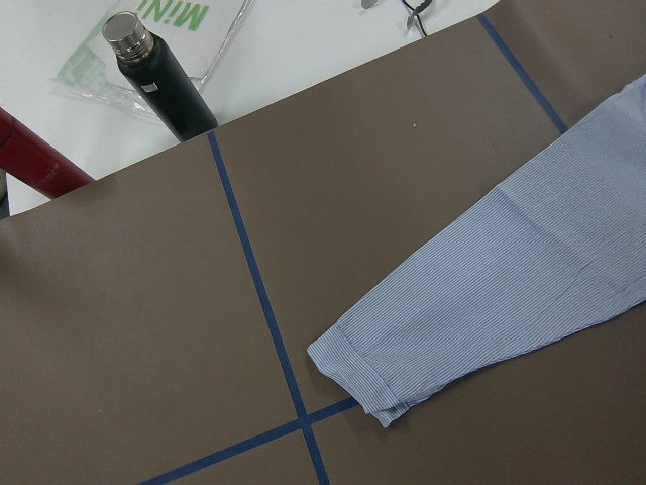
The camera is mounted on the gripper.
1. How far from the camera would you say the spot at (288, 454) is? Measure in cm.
The camera depth at the spot at (288, 454) is 48.2cm.
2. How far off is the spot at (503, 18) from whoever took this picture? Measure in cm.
The spot at (503, 18) lies at roughly 62.2cm from the camera.
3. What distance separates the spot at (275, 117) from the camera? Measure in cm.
The spot at (275, 117) appears at a camera distance of 63.3cm.
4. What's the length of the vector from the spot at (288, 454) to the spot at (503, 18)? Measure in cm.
The spot at (288, 454) and the spot at (503, 18) are 60.0cm apart.
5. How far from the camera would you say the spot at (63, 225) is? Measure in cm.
The camera is separated from the spot at (63, 225) by 63.2cm.
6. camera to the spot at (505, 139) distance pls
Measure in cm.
From where the picture was taken, the spot at (505, 139) is about 56.1cm away.
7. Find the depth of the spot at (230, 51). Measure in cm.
The camera is separated from the spot at (230, 51) by 82.6cm.
